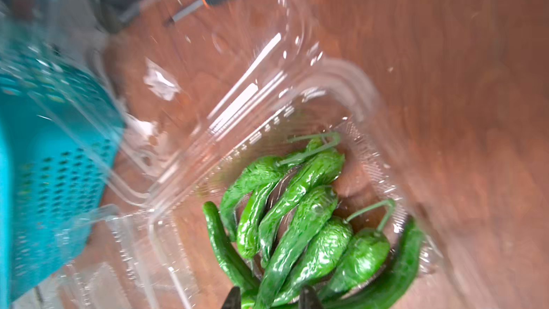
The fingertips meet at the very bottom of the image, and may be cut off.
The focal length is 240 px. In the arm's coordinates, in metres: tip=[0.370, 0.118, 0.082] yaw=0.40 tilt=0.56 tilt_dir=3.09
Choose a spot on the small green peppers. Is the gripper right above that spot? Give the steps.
Small green peppers: pixel (297, 221)
Going straight down, the gripper lands at: (321, 243)
Offset right in the image ≈ -0.014 m
Offset up in the image ≈ 0.010 m
Image right, in the arm's axes = (cos(yaw), sin(yaw)) = (cos(0.40), sin(0.40)) = (0.921, 0.389)
Image up, in the arm's axes = (-sin(yaw), cos(yaw)) = (-0.389, 0.921)
Move = offset right * image right + offset up * image up = -0.014 * (0.921, 0.389) + 0.010 * (-0.389, 0.921) = (-0.017, 0.004) m
Target = tip + move = (0.370, 0.118) + (-0.017, 0.004) = (0.353, 0.122) m
Distance to move = sqrt((-0.017)^2 + 0.004^2) = 0.017 m
Lined up (within 0.02 m)? 0.017 < 0.02, so yes
